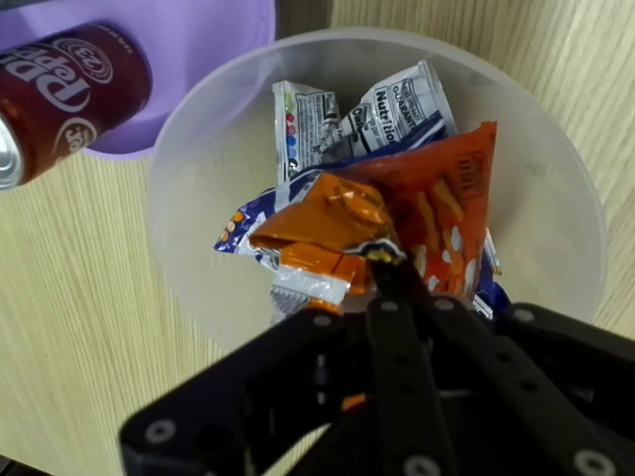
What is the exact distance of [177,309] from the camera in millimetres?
407

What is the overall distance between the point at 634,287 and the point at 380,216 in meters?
0.203

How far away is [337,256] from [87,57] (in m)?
0.182

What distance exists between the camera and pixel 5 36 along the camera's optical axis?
0.284 m

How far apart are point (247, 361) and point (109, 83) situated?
0.672 feet

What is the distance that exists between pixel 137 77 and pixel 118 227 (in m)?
0.142

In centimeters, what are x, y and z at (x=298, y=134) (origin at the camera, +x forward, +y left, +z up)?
(25.5, 1.0, 5.5)

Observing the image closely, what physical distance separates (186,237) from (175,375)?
259mm

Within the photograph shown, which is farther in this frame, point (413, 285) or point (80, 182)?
point (80, 182)

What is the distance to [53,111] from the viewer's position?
21.7cm

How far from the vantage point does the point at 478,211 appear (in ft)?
0.591

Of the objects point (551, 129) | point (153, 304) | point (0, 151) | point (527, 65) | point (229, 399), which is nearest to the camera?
point (229, 399)

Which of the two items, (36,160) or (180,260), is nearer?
(36,160)

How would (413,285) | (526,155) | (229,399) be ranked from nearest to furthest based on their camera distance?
(229,399), (413,285), (526,155)

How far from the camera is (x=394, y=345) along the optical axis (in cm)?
10.0

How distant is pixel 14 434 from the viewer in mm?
660

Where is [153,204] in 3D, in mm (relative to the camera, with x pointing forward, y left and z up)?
(228, 79, 16)

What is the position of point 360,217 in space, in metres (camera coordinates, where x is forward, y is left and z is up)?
(0.158, -0.014, 0.007)

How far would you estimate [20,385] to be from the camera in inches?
22.53

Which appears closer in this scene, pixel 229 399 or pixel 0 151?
pixel 229 399

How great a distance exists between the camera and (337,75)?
25.9cm

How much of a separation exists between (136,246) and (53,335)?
0.628 ft

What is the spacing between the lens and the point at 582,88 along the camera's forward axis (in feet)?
0.756
